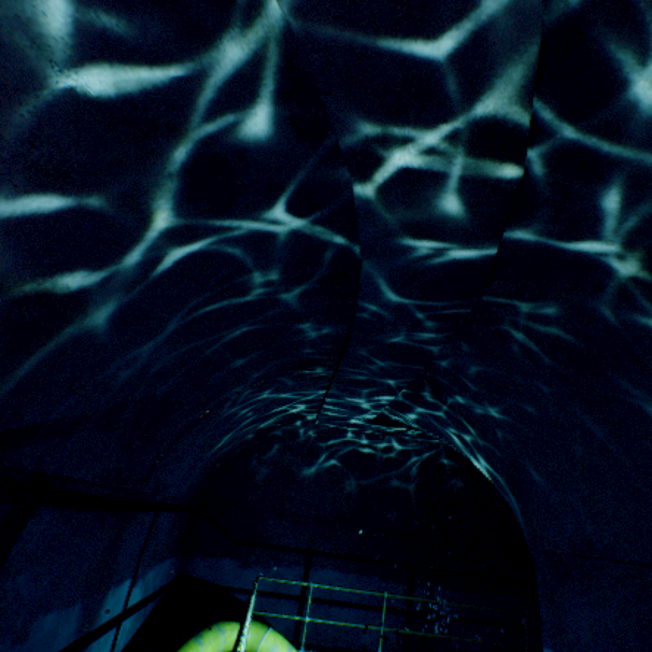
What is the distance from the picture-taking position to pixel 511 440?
4.87 metres

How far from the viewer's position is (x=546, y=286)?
2884 millimetres

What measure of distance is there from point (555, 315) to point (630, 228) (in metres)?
1.02

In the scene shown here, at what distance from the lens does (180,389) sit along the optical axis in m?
4.00

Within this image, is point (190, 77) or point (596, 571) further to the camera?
point (596, 571)

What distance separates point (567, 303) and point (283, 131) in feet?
6.60

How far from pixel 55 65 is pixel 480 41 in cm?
145

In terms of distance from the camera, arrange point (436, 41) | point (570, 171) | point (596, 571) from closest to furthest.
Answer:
1. point (436, 41)
2. point (570, 171)
3. point (596, 571)

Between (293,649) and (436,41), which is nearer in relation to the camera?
(436,41)

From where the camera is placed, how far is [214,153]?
217 cm

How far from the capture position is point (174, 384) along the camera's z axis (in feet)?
12.6

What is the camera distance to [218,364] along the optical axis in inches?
161

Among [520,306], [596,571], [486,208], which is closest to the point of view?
[486,208]

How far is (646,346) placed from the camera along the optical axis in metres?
2.68

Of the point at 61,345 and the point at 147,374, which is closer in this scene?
the point at 61,345

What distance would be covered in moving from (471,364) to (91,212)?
3.35 meters

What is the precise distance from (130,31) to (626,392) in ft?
11.1

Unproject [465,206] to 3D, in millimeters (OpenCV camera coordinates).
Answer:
(699, -584, 2333)

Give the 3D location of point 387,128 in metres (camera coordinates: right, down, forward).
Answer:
(0.26, -0.81, 1.99)

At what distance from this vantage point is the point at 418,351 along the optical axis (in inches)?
165

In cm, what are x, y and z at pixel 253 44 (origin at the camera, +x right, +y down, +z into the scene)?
(-26, -102, 181)

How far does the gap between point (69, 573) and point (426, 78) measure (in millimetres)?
4135

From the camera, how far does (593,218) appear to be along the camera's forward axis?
2.24 meters
